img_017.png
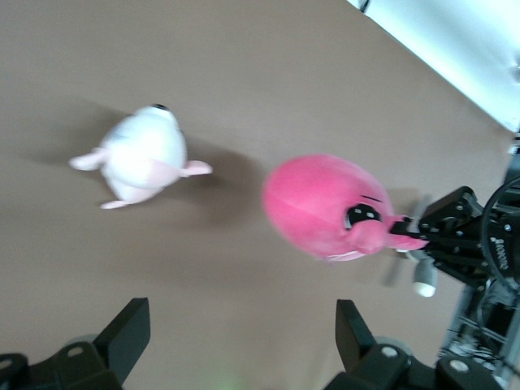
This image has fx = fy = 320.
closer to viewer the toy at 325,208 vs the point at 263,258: The toy at 325,208
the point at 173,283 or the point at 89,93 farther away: The point at 173,283
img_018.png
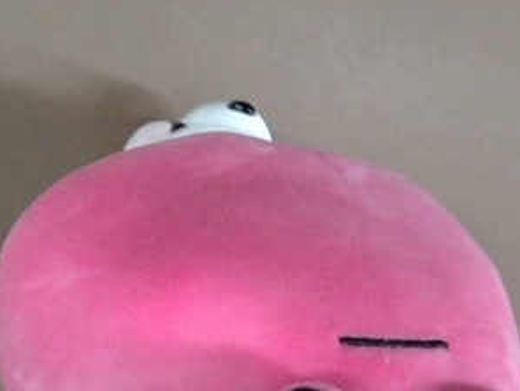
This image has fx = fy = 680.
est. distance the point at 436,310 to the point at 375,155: 404 millimeters
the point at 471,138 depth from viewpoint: 615 millimeters
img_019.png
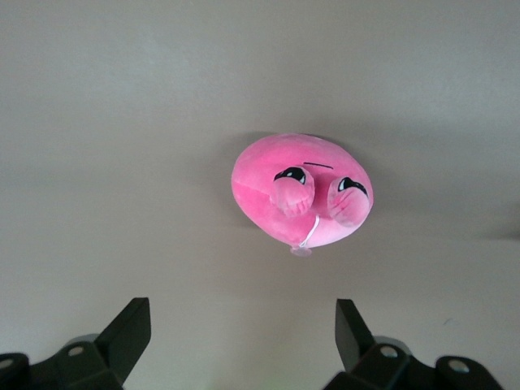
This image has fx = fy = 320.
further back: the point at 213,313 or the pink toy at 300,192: The point at 213,313
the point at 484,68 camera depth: 448 millimeters
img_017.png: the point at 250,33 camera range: 585 millimeters
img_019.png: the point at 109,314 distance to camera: 589 millimeters
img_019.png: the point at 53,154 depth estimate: 493 millimeters
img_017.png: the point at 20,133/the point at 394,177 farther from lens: The point at 394,177
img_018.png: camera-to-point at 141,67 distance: 513 millimeters
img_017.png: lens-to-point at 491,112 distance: 976 millimeters
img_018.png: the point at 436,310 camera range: 193 millimeters
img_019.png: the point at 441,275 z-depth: 554 millimeters
